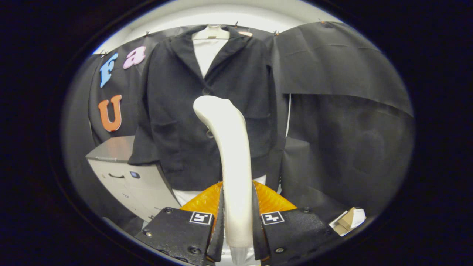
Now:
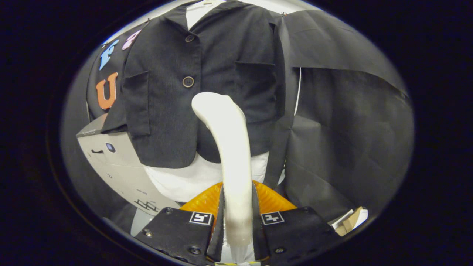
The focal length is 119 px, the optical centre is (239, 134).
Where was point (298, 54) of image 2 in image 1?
[288, 80]
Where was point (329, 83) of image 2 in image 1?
[315, 107]
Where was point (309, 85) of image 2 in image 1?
[298, 109]
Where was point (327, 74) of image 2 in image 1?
[313, 99]
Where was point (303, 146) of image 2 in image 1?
[295, 163]
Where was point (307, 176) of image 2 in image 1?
[302, 188]
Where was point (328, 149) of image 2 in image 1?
[317, 163]
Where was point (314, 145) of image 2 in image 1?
[305, 161]
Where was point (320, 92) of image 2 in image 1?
[307, 116]
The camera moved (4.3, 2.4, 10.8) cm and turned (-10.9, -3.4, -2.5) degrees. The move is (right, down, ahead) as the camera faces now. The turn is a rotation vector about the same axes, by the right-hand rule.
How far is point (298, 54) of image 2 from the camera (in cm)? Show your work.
In image 1: (288, 80)
Lens distortion: too large to triangulate
Depth by eye ≈ 44.6 cm
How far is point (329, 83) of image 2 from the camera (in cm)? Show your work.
In image 1: (315, 107)
Lens distortion: too large to triangulate
Depth by eye ≈ 39.3 cm
